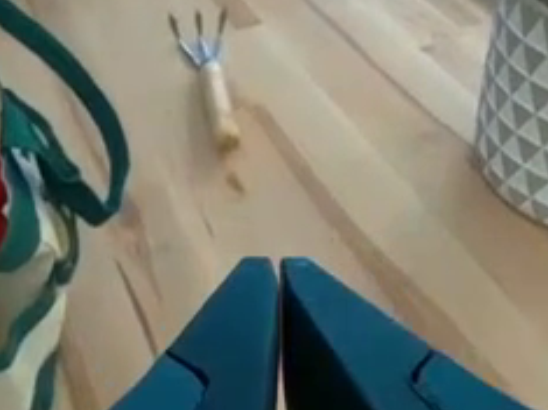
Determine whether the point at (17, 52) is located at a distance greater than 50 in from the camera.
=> no
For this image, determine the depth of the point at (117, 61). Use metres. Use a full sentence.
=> Measured from the camera, the point at (117, 61) is 0.560 m away.
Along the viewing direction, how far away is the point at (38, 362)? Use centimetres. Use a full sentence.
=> The camera sees the point at (38, 362) at a depth of 30.3 cm.
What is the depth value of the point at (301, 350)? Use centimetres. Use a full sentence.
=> The point at (301, 350) has a depth from the camera of 9.0 cm.
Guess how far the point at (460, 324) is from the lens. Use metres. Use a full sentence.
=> The depth of the point at (460, 324) is 0.383 m.
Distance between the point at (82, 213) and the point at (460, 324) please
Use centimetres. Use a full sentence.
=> The point at (460, 324) lies at a distance from the point at (82, 213) of about 19.5 cm.
